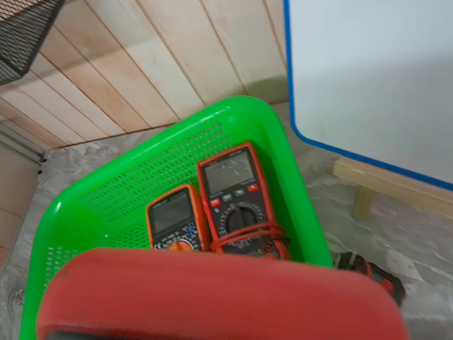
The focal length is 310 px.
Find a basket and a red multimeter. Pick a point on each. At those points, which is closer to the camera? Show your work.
Basket: at (95, 215), depth ≈ 48.0 cm
Red multimeter: at (245, 229), depth ≈ 33.0 cm
Comparison: 33.0 < 48.0
Closer: red multimeter
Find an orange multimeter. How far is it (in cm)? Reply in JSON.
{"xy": [174, 213], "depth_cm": 41.2}
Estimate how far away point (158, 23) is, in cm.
40.7
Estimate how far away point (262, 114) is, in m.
0.344
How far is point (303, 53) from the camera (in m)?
0.271
